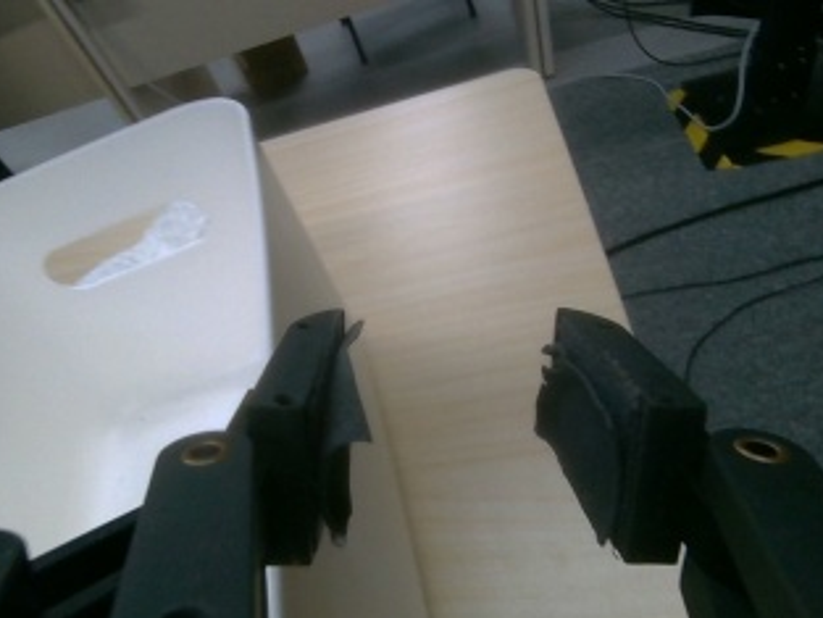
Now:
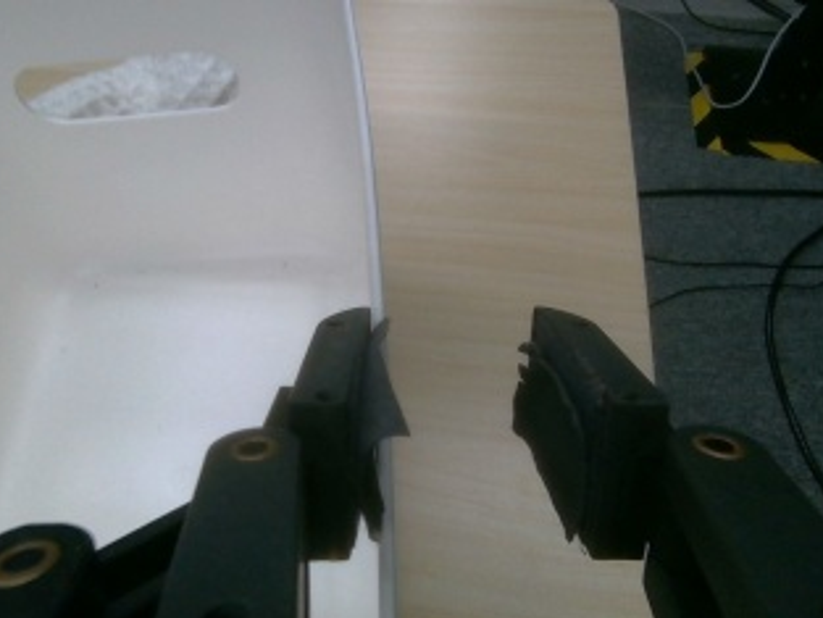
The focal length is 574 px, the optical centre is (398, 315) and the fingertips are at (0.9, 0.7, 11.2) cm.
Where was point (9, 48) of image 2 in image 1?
[30, 236]
